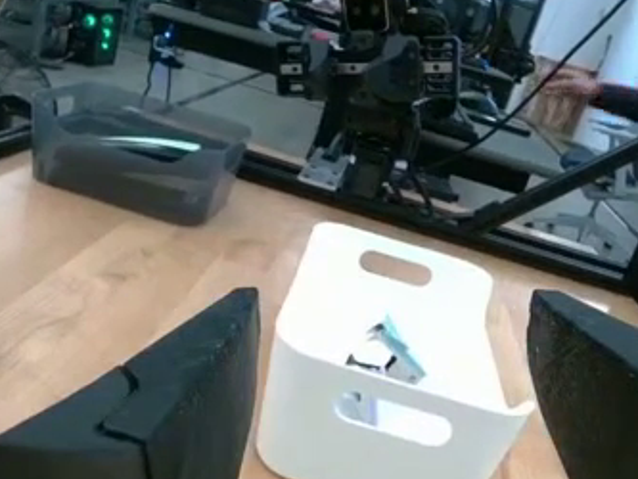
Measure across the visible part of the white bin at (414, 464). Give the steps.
Physical span ≈ 12.9 cm
Edges: (275, 339), (528, 415)
Span in the image = √((528 - 275)² + (415 - 339)²) = 264 px
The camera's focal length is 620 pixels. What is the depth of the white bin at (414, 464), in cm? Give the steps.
Distance = focal length · physical span / span in the image = 620 · 12.9 / 264 = 30.3 cm
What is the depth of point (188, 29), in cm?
110.0
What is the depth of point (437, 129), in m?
1.061
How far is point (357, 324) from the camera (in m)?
0.496
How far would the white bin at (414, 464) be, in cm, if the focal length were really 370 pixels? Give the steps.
Distance = focal length · physical span / span in the image = 370 · 12.9 / 264 = 18.1 cm
